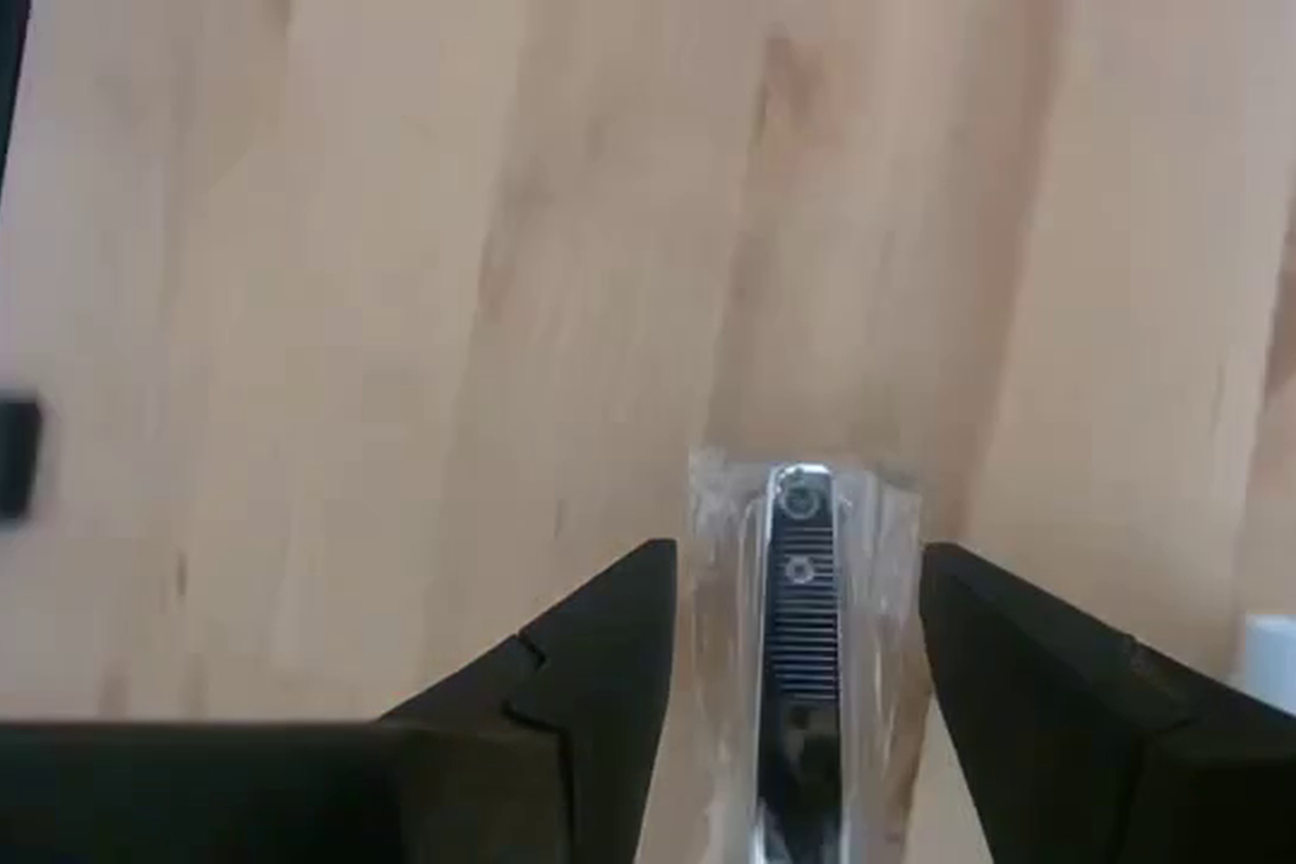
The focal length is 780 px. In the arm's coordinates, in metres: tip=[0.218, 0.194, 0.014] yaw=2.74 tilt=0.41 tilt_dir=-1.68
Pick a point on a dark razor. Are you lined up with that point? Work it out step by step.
Dark razor: at (798, 649)
Where the gripper would land: (818, 552)
Gap right in the image ~ -0.003 m
Gap up in the image ~ -0.015 m
Image right, in the arm's axes = (cos(yaw), sin(yaw)) = (cos(2.74), sin(2.74)) = (-0.920, 0.391)
Image up, in the arm's axes = (-sin(yaw), cos(yaw)) = (-0.391, -0.920)
Move = gap right * image right + gap up * image up = -0.003 * (-0.920, 0.391) + (-0.015) * (-0.391, -0.920) = (0.009, 0.013) m
Target = tip + move = (0.218, 0.194) + (0.009, 0.013) = (0.227, 0.207) m
Distance to move = sqrt(0.009**2 + 0.013**2) = 0.016 m
Lined up (within 0.02 m)? 0.016 < 0.02, so yes
